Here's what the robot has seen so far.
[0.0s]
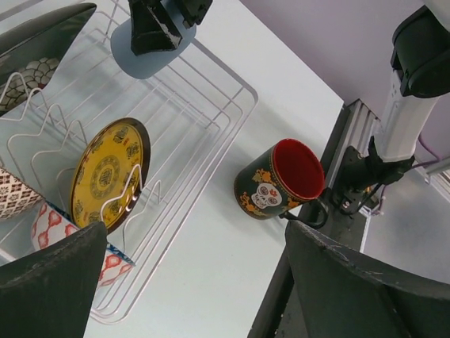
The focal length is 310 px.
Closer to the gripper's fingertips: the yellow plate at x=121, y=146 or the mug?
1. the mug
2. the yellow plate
2. the yellow plate
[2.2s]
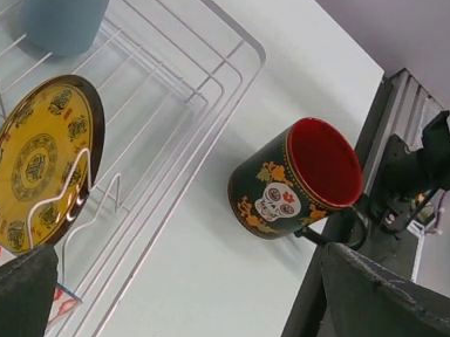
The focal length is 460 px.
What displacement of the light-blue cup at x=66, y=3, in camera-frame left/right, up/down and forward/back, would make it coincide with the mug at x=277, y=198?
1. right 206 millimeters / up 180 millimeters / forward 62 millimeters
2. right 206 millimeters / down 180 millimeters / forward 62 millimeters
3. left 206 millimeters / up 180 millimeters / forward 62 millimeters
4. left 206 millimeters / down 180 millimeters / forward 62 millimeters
2. right 206 millimeters / down 180 millimeters / forward 62 millimeters
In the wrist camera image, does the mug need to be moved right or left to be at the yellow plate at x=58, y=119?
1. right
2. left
2. left
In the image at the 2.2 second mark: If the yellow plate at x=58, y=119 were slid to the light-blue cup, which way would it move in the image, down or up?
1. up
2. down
1. up
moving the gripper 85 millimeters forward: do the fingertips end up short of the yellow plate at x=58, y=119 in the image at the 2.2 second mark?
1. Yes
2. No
1. Yes
